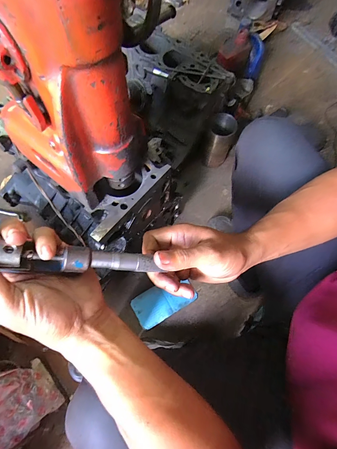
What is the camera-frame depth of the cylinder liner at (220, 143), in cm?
87.4
